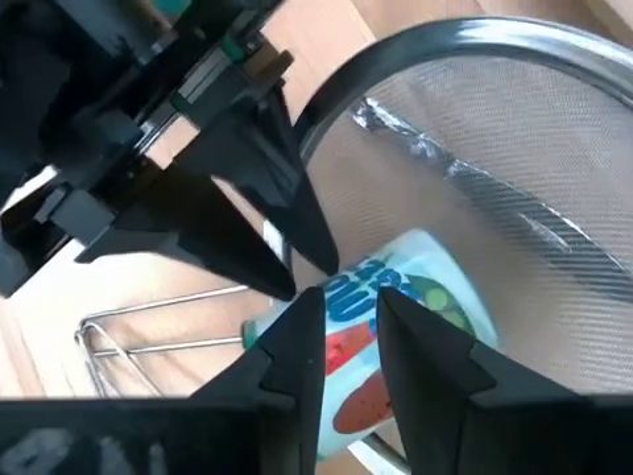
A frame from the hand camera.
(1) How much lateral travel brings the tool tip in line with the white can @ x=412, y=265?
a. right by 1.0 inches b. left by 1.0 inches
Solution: a. right by 1.0 inches
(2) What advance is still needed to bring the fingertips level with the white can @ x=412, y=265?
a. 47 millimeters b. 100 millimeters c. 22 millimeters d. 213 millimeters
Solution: a. 47 millimeters
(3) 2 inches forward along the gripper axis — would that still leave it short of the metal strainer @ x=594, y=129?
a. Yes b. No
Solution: a. Yes
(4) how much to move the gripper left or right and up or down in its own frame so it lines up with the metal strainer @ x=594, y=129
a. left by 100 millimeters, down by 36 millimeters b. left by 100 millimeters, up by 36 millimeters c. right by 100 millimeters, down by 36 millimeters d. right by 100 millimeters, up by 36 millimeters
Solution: d. right by 100 millimeters, up by 36 millimeters
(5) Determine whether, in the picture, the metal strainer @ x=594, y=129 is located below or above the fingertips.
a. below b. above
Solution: b. above
